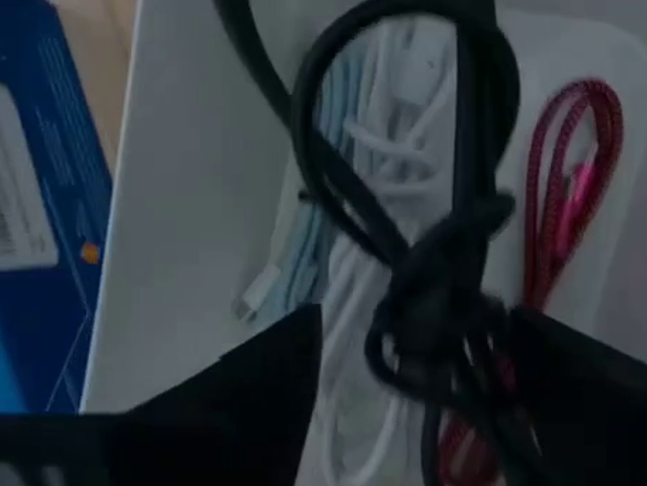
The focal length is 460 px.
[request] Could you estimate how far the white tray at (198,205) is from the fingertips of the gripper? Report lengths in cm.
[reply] 8.1 centimeters from the fingertips.
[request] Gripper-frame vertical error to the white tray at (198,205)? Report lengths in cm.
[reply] Move 2.1 centimeters up.
